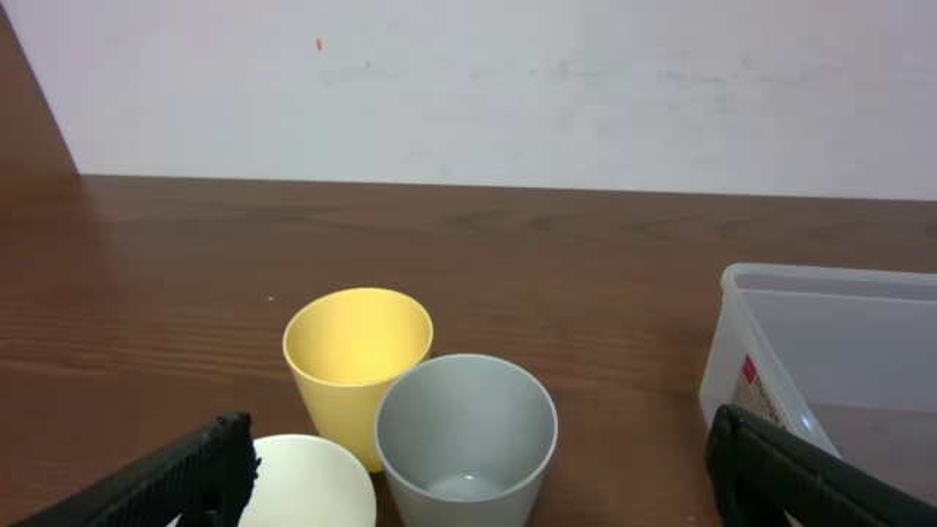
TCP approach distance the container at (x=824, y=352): 17.1 cm
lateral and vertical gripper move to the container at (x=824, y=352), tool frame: right: 22.2 cm, then down: 10.8 cm
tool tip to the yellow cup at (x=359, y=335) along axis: 16.5 cm
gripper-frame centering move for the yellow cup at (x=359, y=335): left: 6.7 cm, then down: 9.1 cm
